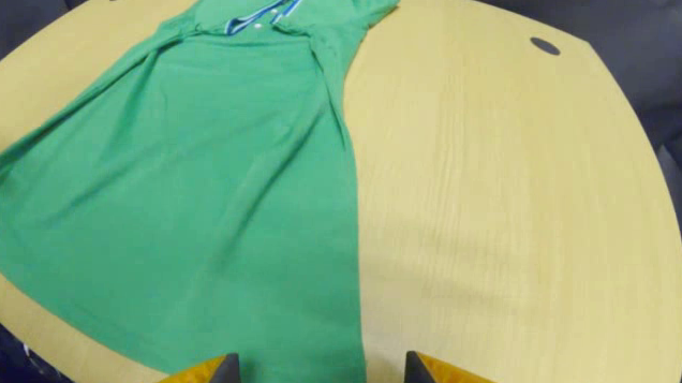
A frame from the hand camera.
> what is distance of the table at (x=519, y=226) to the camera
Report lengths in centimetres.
Approximately 22.5 cm
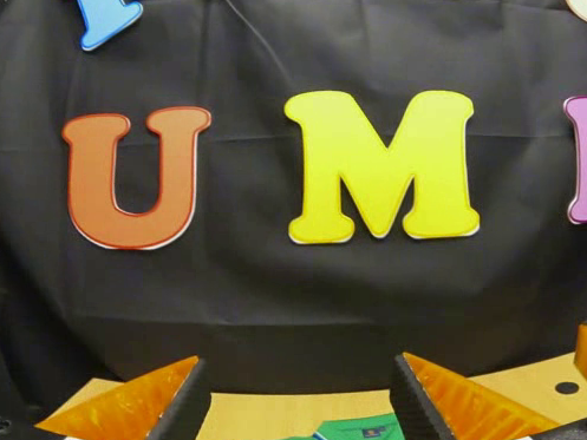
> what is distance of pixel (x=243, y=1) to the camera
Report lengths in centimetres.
Approximately 62.7 cm
